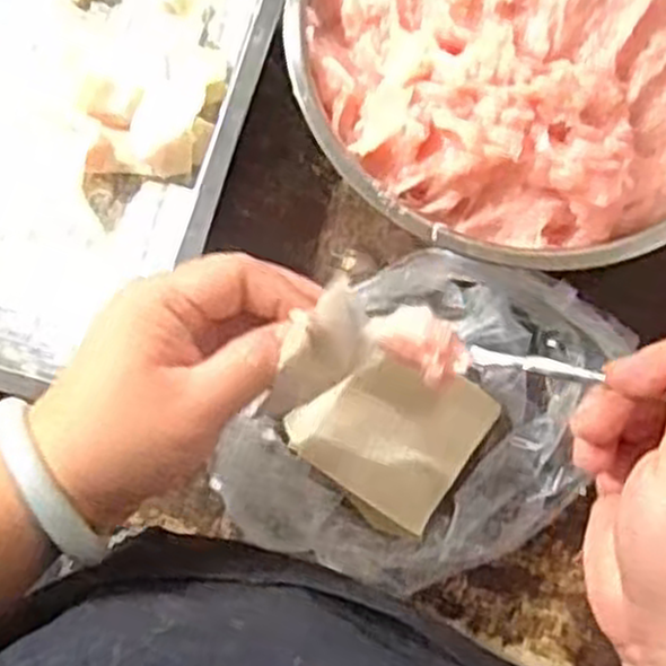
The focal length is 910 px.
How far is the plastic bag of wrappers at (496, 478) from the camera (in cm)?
45.1
